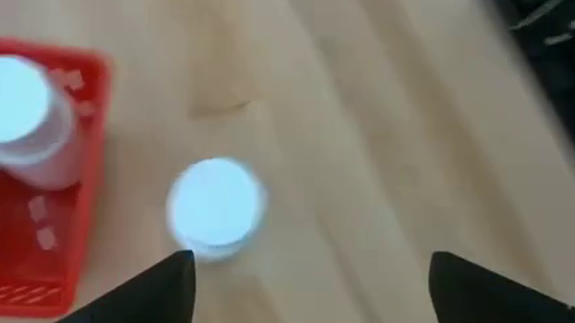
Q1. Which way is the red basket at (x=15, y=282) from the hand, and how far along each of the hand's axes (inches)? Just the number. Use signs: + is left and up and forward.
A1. [+5.5, -2.3, +3.5]

